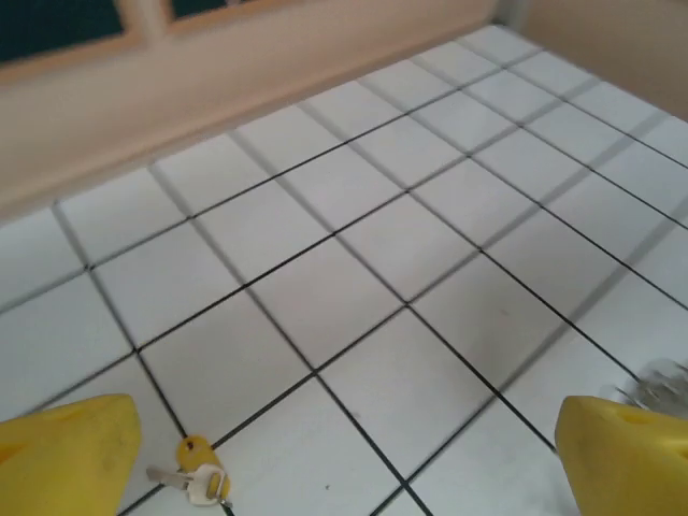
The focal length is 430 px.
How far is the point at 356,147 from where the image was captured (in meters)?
0.49

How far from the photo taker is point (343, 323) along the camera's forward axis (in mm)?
354

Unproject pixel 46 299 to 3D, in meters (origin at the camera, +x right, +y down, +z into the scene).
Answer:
(-0.248, 0.033, 0.354)

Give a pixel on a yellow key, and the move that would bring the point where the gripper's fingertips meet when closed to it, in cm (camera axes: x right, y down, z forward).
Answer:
(199, 473), offset (-9.6, 10.7, 18.6)

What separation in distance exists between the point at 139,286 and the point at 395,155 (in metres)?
0.30

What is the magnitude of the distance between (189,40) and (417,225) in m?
0.31

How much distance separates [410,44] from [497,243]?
388 mm

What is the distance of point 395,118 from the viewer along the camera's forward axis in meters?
0.53

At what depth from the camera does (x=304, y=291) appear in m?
0.37

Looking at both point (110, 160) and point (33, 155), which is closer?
point (33, 155)

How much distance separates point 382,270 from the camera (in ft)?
1.27

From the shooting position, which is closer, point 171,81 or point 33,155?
point 33,155

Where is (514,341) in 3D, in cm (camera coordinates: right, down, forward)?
(14.3, 6.7, 35.1)

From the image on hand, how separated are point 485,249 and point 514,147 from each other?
17.0 centimetres

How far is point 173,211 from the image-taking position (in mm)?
419

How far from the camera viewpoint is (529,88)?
583 mm

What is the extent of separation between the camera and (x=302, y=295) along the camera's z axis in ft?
1.21

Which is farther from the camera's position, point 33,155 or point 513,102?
point 513,102
